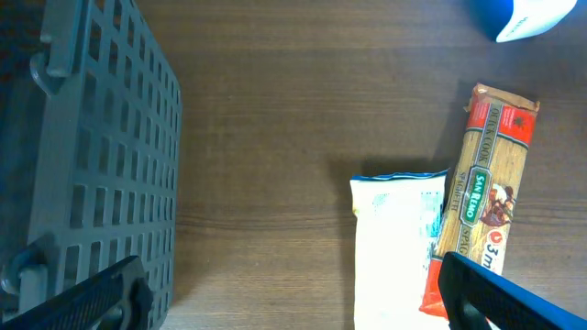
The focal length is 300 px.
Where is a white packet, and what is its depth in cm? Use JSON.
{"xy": [396, 198], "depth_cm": 38.2}
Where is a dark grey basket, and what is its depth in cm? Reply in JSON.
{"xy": [94, 211], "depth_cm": 20.5}
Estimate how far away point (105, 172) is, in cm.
21.5
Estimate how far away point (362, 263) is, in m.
0.38
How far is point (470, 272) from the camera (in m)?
0.08
